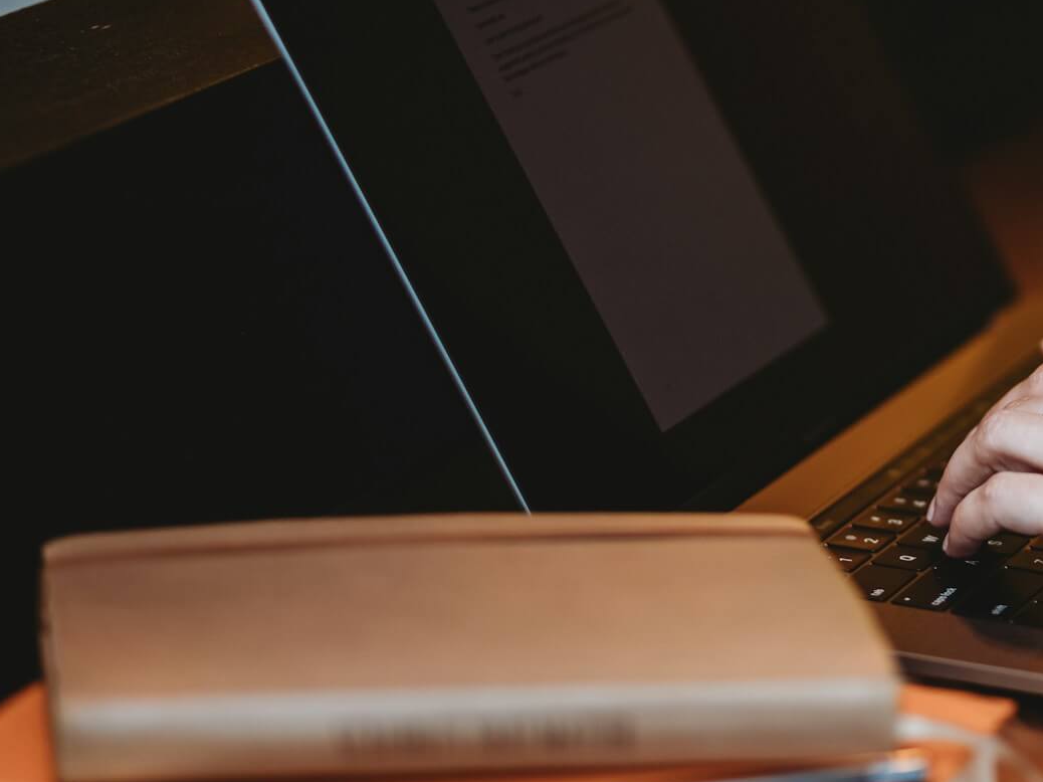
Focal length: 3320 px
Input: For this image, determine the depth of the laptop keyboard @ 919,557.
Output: 984 mm.
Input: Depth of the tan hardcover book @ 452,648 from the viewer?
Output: 790 mm.
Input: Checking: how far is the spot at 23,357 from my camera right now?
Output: 921 mm.
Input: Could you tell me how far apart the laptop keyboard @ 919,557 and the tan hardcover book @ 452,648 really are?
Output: 224 mm.
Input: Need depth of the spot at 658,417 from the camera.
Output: 1023 mm.
